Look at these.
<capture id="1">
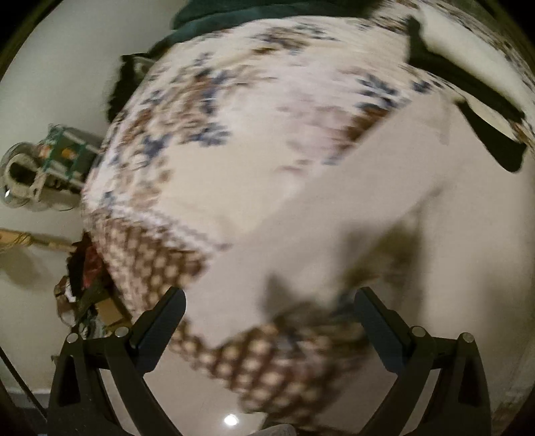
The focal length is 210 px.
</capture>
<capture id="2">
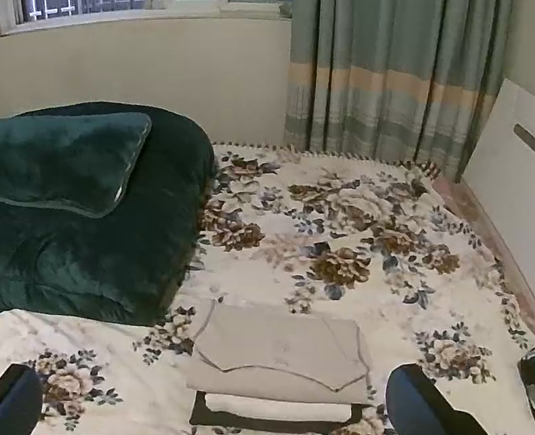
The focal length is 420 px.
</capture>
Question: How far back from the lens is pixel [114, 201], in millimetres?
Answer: About 1030 mm.

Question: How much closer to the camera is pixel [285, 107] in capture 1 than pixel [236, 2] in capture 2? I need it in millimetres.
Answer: 1438 mm.

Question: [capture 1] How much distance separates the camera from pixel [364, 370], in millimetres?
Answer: About 174 mm.

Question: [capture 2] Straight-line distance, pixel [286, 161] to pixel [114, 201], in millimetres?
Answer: About 749 mm.

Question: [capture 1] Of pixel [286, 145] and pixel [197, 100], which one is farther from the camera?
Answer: Pixel [197, 100].

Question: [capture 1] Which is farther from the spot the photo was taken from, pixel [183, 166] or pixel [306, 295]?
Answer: Pixel [183, 166].

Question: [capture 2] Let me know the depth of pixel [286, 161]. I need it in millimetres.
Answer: About 1588 mm.

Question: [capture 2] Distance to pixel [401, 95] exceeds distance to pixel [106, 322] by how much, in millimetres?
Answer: About 765 mm.

